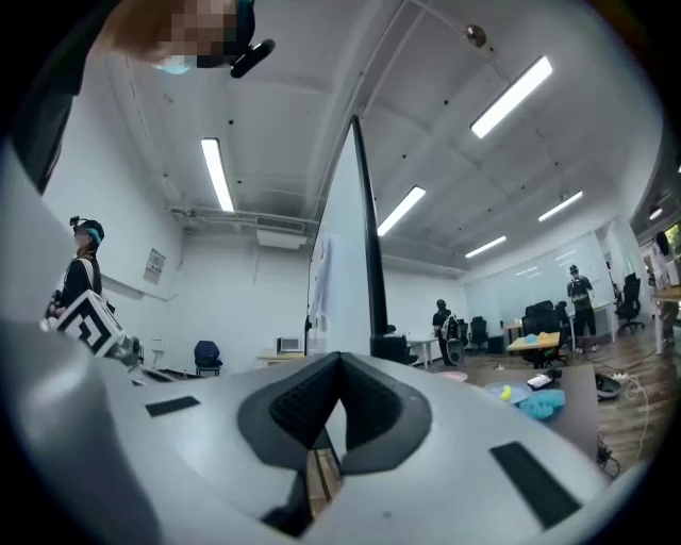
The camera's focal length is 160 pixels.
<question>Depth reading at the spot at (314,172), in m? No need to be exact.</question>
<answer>Around 2.1 metres</answer>
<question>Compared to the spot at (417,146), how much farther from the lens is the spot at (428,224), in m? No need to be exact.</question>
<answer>Around 1.8 metres</answer>
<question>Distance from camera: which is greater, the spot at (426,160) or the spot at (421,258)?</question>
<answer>The spot at (421,258)</answer>
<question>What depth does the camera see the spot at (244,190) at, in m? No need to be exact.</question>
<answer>Around 2.4 metres</answer>
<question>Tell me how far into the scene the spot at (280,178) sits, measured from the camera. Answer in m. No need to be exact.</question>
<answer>Around 2.3 metres</answer>
